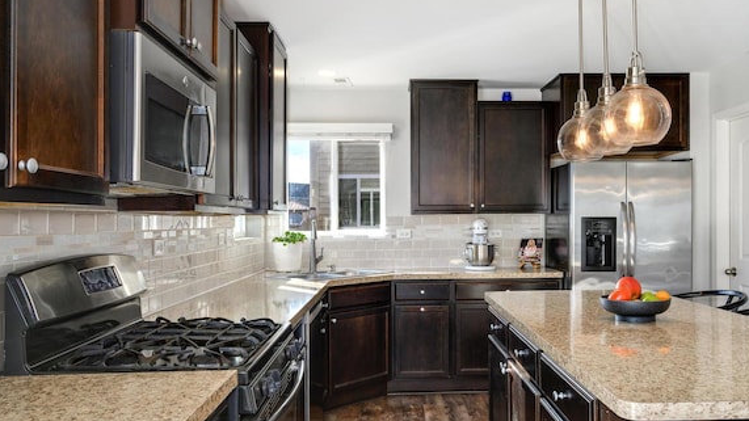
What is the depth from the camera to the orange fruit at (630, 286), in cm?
217.2
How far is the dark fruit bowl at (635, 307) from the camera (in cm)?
209.8
